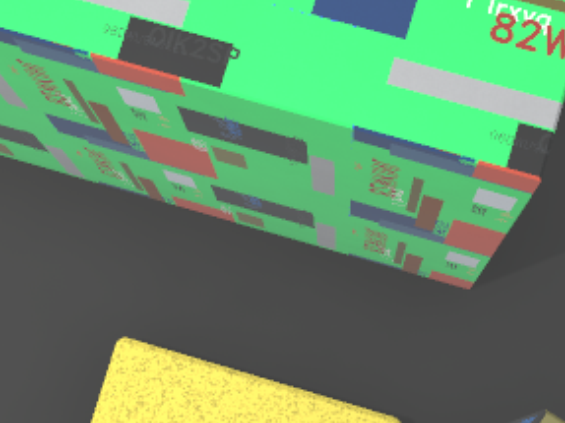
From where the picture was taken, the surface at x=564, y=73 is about 0.35 m away.
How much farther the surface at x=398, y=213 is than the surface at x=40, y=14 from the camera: 0.08 m.
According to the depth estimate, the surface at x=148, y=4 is 0.35 m from the camera.
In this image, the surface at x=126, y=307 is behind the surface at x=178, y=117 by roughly 0.14 m.
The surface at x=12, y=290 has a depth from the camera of 0.54 m.
